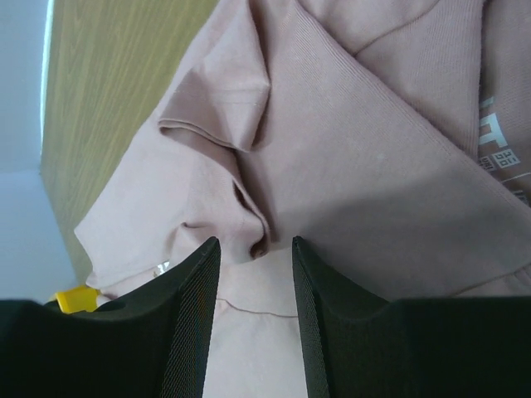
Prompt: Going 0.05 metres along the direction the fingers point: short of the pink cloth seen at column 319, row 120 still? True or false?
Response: false

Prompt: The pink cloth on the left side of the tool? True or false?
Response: false

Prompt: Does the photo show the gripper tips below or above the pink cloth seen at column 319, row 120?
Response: below

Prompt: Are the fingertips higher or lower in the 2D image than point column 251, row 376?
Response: higher

